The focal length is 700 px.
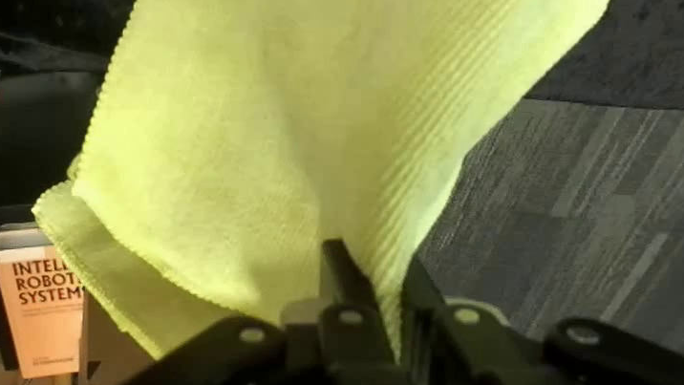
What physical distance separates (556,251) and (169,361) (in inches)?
74.56

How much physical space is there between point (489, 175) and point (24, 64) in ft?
4.588

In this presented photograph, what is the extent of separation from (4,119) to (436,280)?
1.153m

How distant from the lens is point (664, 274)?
2.087m

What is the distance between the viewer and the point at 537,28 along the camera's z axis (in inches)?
6.01

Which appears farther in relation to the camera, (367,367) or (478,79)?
(478,79)

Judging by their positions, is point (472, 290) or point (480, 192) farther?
point (472, 290)

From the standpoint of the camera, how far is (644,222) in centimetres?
193.2

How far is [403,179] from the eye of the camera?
5.97 inches

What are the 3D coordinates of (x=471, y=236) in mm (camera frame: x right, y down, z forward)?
(313, 109, 1798)

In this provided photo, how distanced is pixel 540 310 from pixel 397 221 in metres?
1.995

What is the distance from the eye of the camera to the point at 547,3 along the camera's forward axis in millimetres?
151

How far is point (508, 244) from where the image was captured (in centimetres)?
185.1

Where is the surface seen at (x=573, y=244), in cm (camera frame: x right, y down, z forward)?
(58.7, 13.3, 191.3)

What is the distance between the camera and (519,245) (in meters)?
1.860

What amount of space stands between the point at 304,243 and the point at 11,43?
0.287 metres

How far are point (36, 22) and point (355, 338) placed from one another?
334 mm

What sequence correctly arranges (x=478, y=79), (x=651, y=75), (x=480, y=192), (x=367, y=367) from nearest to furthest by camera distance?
(x=367, y=367), (x=478, y=79), (x=651, y=75), (x=480, y=192)

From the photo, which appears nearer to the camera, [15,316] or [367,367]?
[367,367]

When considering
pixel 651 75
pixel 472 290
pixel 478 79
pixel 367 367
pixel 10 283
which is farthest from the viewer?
pixel 472 290

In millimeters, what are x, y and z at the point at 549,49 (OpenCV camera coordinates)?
(43, -30, 156)

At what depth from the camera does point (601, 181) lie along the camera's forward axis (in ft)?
5.898

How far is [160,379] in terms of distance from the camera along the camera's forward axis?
105mm
